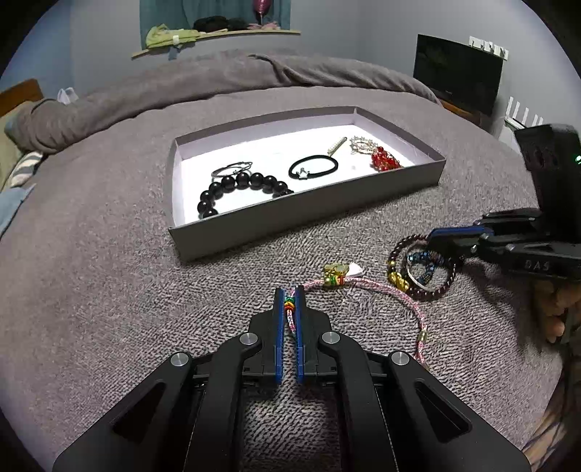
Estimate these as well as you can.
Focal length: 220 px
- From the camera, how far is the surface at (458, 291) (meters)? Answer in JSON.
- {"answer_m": 0.125}
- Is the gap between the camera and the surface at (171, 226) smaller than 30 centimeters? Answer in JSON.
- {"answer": true}
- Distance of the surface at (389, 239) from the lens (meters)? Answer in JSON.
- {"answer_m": 0.165}
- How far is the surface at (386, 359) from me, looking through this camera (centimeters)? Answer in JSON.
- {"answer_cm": 6.5}
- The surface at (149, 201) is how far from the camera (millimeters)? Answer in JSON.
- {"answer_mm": 204}
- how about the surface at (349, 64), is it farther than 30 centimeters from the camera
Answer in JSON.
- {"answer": true}
